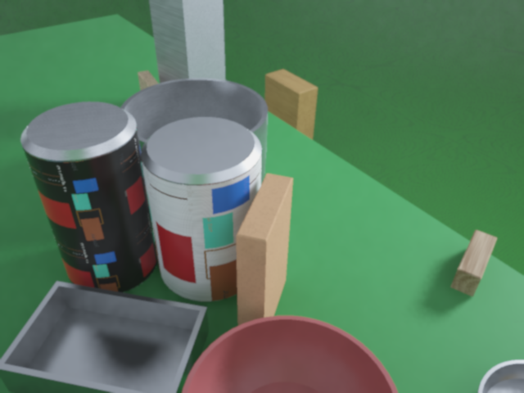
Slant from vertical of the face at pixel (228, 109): 1°
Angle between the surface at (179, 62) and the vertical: 0°
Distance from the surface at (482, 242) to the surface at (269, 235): 19 centimetres
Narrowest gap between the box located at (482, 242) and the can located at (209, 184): 14 centimetres
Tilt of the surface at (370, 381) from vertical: 18°
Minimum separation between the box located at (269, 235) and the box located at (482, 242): 12 centimetres
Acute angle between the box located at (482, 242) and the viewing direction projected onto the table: 33°
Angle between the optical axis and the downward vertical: 52°
